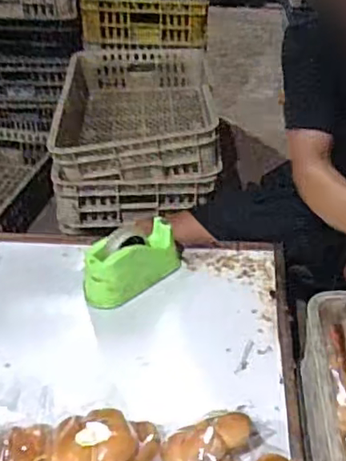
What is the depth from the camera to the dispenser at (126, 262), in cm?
110.9
